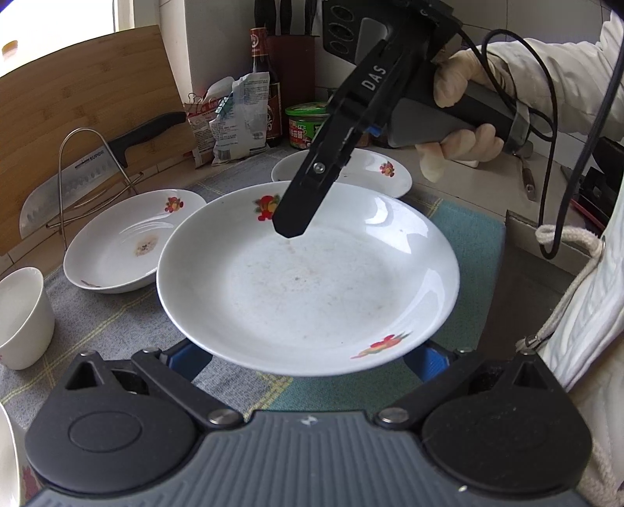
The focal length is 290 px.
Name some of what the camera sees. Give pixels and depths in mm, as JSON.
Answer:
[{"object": "stained plate", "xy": [129, 242], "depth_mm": 300}, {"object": "checked cloth", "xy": [117, 324], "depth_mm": 218}, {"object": "sauce bottle", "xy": [273, 107], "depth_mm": 492}, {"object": "white plate", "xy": [308, 289], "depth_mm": 171}, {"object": "cutting board", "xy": [90, 90], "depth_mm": 273}, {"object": "knife", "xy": [98, 164], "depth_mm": 302}]

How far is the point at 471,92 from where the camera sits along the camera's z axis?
0.15 m

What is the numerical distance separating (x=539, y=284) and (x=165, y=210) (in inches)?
24.45

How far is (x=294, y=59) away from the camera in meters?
0.48

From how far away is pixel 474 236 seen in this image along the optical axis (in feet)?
1.01

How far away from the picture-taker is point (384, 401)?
0.560ft

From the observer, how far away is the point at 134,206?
33.0 centimetres

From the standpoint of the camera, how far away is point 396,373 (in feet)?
0.61

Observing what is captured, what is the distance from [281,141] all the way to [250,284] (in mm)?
465

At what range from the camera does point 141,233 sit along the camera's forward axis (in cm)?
31.3

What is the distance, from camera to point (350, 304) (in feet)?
0.53

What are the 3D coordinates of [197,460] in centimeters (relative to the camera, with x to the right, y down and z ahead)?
(-2.2, 3.9, 4.4)

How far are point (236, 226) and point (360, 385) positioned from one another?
0.14 m

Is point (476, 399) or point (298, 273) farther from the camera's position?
point (298, 273)

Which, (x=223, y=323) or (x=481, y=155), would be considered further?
(x=481, y=155)

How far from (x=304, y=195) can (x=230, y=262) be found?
8.1 centimetres

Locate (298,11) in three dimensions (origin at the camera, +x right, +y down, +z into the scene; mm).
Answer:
(-22, -540, 453)

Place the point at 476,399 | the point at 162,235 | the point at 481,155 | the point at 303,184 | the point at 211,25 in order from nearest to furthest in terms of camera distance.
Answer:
1. the point at 476,399
2. the point at 303,184
3. the point at 481,155
4. the point at 162,235
5. the point at 211,25
